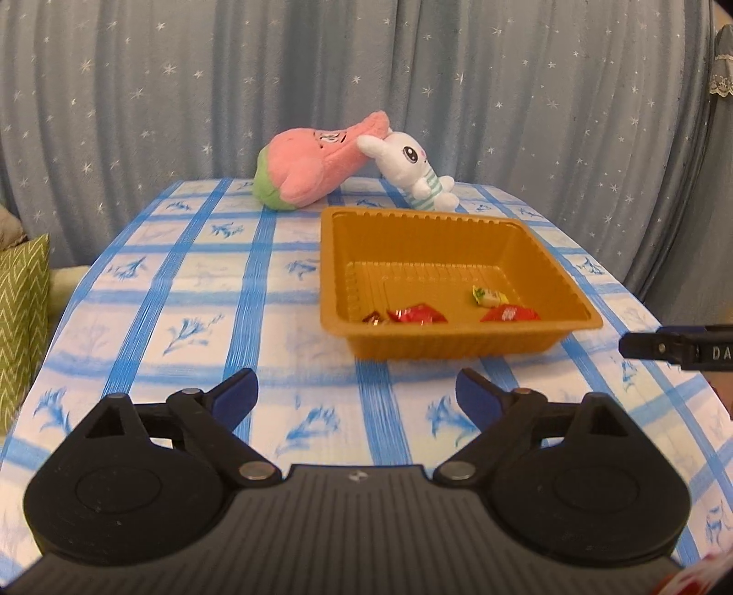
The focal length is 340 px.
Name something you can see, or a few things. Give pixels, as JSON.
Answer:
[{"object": "red packets", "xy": [417, 315]}, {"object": "orange tray", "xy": [348, 256]}]

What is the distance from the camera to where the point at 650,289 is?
106.8cm

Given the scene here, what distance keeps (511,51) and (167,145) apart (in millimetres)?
865

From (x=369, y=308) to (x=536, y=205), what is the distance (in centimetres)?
77.4

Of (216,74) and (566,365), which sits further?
(216,74)

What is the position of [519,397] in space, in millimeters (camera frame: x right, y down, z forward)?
(47, 32, 89)

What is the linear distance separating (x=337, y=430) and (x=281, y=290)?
0.182m

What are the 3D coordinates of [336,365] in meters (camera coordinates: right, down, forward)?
(-0.018, 0.066, 0.294)

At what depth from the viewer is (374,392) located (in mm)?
273

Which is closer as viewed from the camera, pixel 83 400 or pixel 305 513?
pixel 305 513

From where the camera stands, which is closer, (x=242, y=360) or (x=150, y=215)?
(x=242, y=360)

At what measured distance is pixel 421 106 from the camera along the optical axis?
2.272 feet

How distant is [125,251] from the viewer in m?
0.406

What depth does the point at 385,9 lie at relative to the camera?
0.511m

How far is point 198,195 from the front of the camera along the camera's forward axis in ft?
1.935

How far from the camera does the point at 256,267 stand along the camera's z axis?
0.403 meters

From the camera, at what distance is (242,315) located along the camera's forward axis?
0.334 metres

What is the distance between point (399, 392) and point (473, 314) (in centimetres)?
14.2
